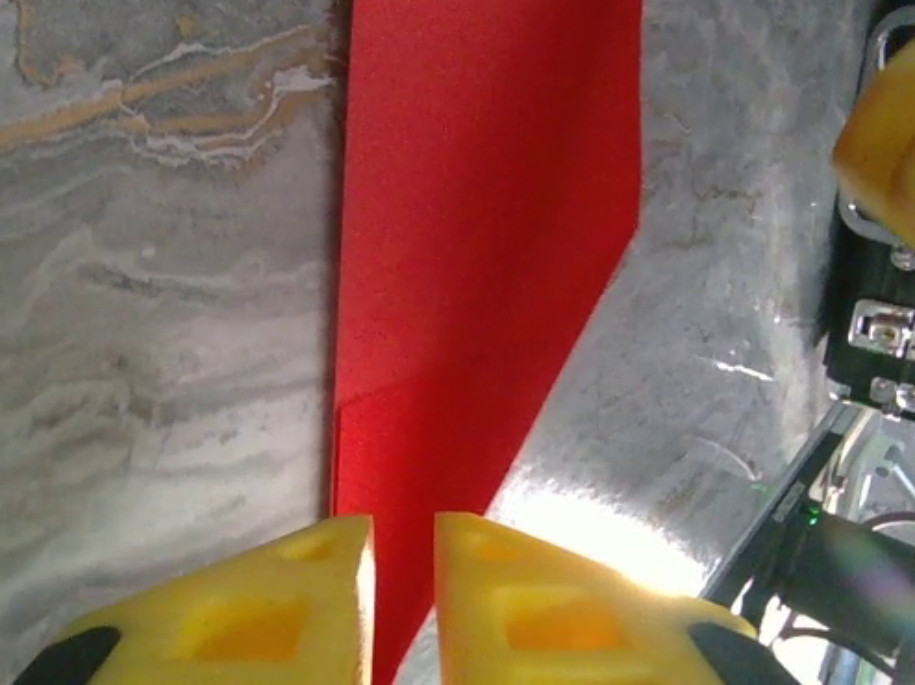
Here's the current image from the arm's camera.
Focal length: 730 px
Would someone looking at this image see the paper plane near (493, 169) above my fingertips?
Yes

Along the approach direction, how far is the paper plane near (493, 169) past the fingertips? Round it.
Approximately 0.07 m

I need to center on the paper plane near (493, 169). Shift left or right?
Right

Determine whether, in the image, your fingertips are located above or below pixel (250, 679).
Above

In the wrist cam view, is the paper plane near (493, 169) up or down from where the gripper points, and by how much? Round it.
0.03 m up

